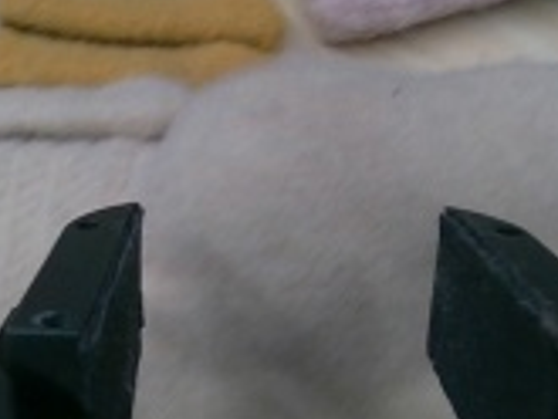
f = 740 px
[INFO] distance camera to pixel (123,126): 146 millimetres
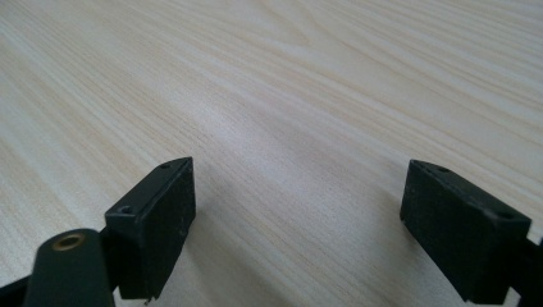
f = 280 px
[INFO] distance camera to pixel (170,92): 133 millimetres
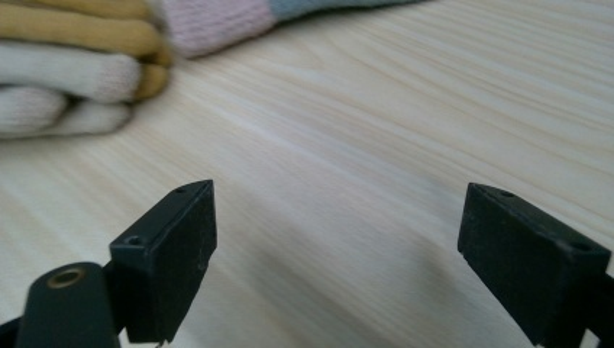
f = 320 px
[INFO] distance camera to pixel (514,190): 123 millimetres
